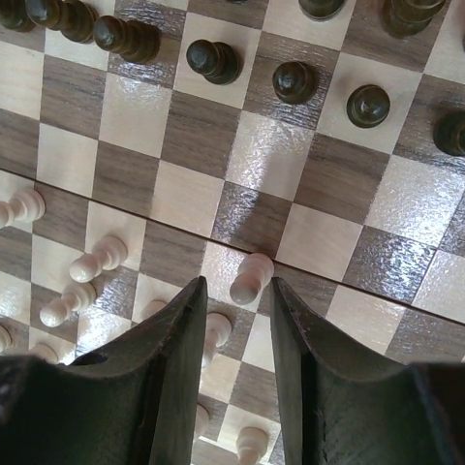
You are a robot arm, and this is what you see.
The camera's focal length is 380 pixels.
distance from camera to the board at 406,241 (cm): 15.4
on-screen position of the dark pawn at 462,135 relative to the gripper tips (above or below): above
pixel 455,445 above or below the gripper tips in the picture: below
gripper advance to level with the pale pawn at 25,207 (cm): 4.4
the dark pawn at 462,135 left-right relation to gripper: right
